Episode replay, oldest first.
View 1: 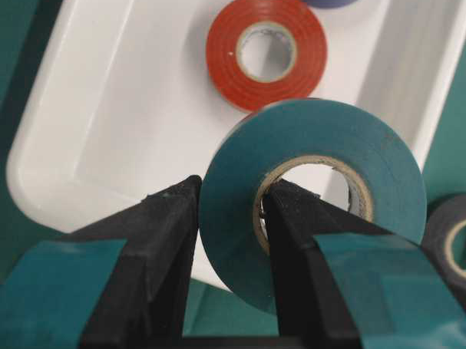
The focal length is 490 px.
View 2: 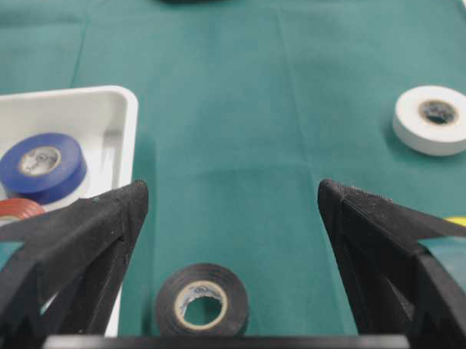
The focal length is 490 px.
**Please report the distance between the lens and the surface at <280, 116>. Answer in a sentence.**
Measured from the camera, the surface at <280, 116> is 19.5 inches away.

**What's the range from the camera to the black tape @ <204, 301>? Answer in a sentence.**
The z-distance from the camera to the black tape @ <204, 301> is 14.5 inches.

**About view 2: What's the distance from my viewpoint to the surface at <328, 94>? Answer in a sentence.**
The z-distance from the camera to the surface at <328, 94> is 20.2 inches.

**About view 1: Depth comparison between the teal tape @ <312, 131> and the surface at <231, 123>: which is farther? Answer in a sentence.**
Of the teal tape @ <312, 131> and the surface at <231, 123>, the one sitting further away is the surface at <231, 123>.

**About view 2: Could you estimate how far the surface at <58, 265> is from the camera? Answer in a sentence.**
The distance between the camera and the surface at <58, 265> comes out to 3.8 inches.

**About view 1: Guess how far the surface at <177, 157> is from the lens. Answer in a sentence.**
The distance from the camera to the surface at <177, 157> is 12.4 inches.

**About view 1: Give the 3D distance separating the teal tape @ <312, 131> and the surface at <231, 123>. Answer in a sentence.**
From the teal tape @ <312, 131> to the surface at <231, 123> it is 7.3 inches.

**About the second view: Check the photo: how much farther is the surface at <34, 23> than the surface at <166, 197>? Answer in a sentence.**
The surface at <34, 23> sits deeper in the scene than the surface at <166, 197>, by 7.9 inches.

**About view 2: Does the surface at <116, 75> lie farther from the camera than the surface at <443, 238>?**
Yes.

